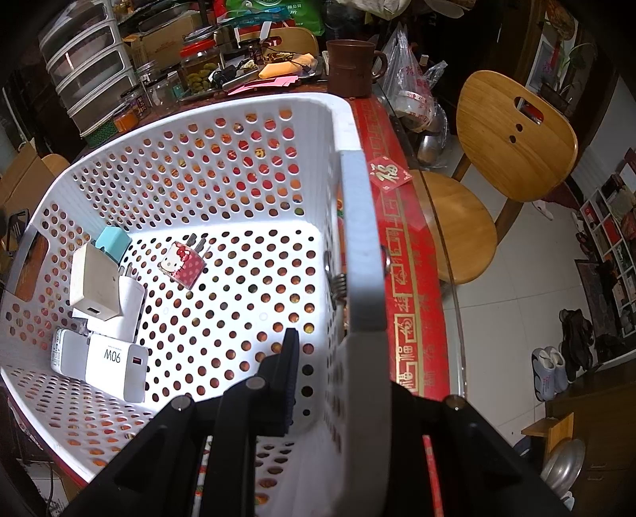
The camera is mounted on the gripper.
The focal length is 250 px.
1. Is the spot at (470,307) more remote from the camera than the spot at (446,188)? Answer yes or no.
yes
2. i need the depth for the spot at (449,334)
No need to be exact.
19 cm
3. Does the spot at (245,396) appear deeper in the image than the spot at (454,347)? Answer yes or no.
no
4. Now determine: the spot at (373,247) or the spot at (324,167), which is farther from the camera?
the spot at (324,167)
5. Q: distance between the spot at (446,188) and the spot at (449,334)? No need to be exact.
73 cm
